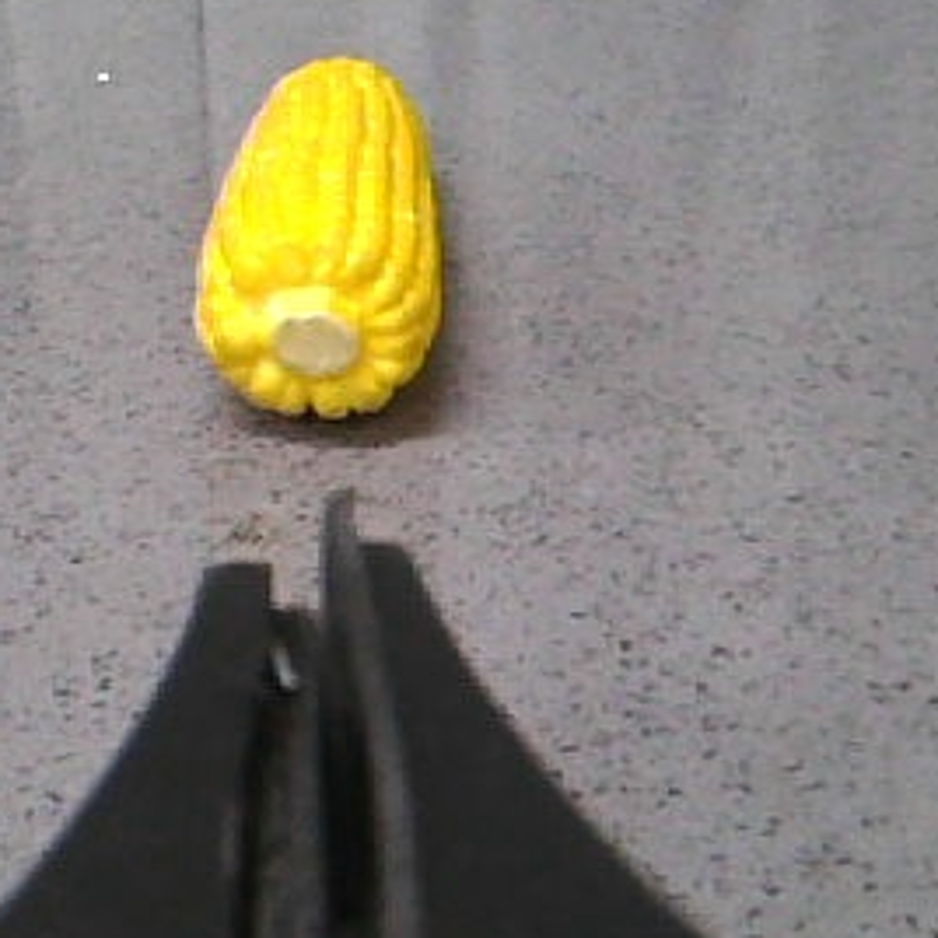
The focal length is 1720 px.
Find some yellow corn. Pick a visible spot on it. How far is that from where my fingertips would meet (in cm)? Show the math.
Where the fingertips would meet: at (323, 688), depth ≈ 11.7 cm
Yellow corn: at (316, 271), depth ≈ 34.1 cm
Ahead = object depth - fingertip depth = 34.1 - 11.7 = 22.4 cm
Right of the fingertips ≈ 0.4 cm
Down from the fingertips ≈ -2.1 cm
Straight-line distance = √(ahead² + right² + down²) = √(22.4² + 0.4² + (-2.1)²) = 22.5 cm
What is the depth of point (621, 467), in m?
0.341
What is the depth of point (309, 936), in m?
0.097
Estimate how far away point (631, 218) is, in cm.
46.6
